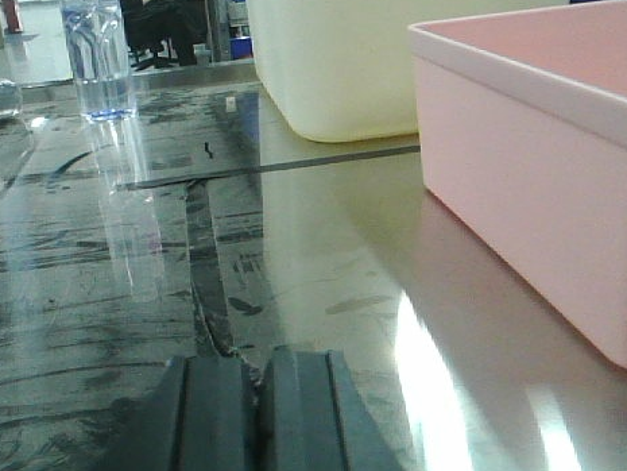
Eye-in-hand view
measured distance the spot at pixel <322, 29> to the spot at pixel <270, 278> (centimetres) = 23.3
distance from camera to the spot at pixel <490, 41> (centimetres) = 42.1
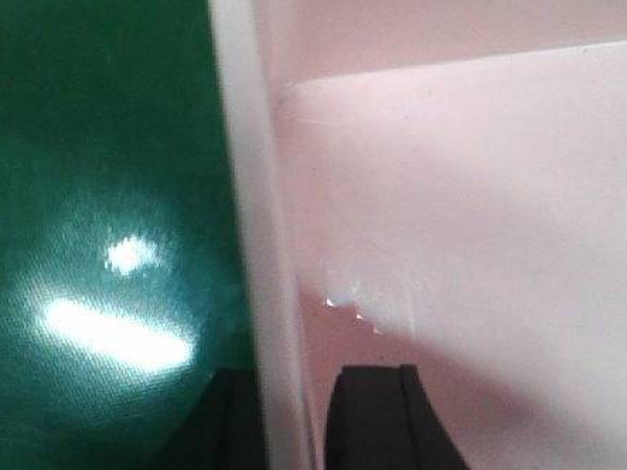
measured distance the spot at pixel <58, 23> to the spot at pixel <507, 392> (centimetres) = 16.5
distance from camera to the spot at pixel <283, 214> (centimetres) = 21.1
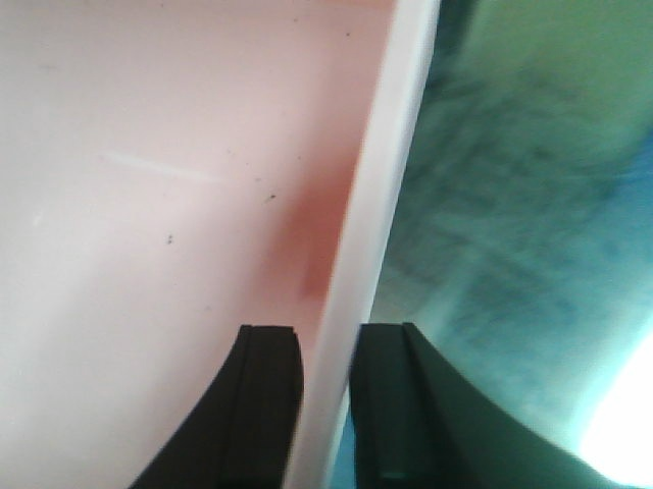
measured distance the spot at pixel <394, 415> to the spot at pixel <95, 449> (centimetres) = 16.1
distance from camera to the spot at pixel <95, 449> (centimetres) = 19.8
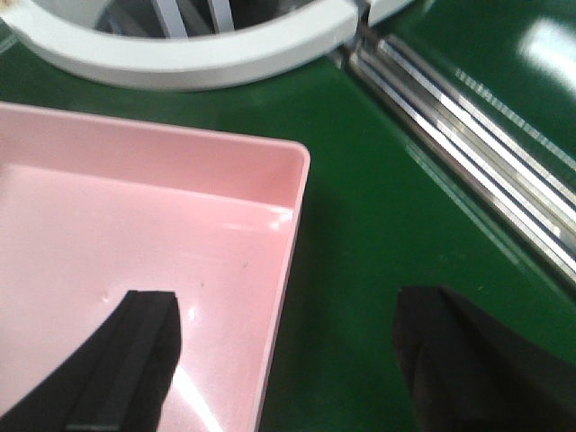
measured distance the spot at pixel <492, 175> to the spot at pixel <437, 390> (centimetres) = 37.8
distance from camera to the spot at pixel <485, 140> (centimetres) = 43.4
